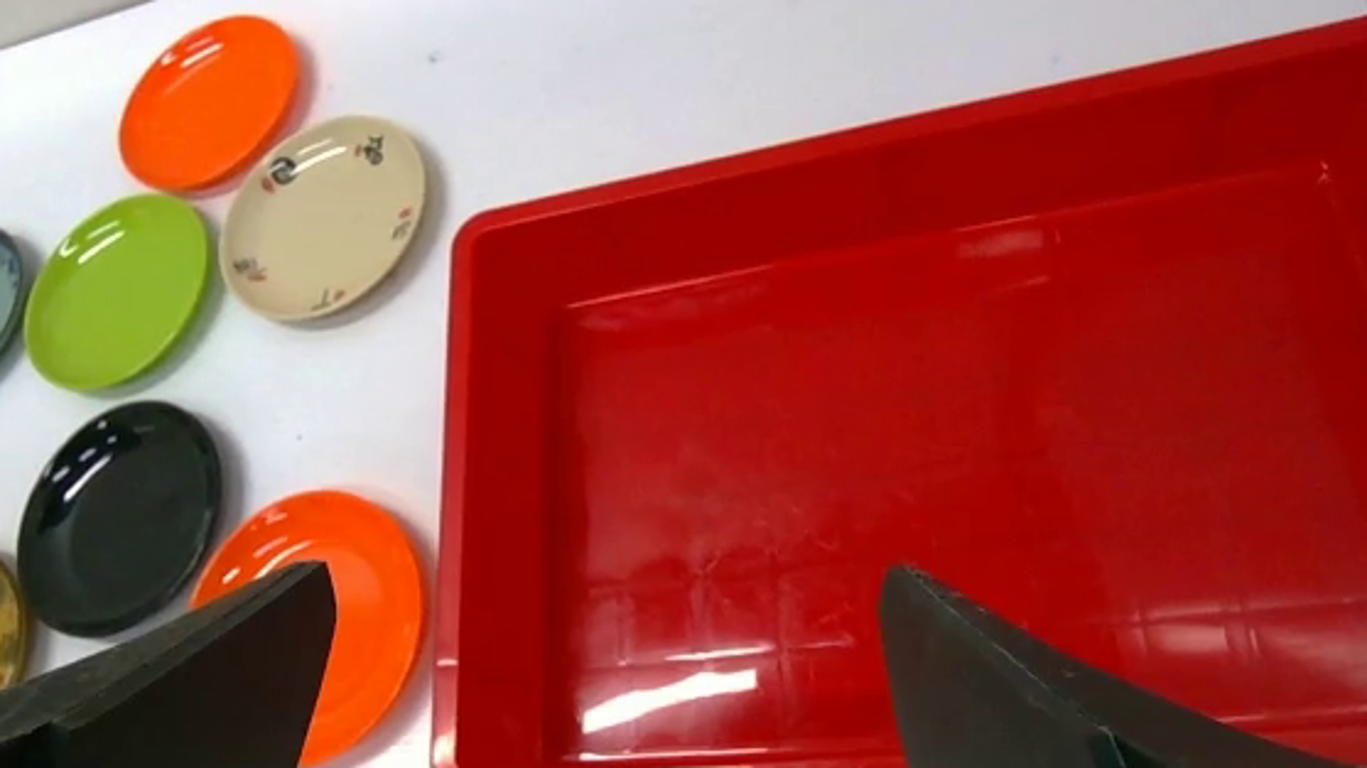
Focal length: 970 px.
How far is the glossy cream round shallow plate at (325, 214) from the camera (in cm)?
63.0
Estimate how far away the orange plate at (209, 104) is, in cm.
69.7
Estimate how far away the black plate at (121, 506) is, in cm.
57.4
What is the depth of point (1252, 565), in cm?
40.1
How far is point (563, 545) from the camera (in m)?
0.50
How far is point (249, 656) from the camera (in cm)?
12.0
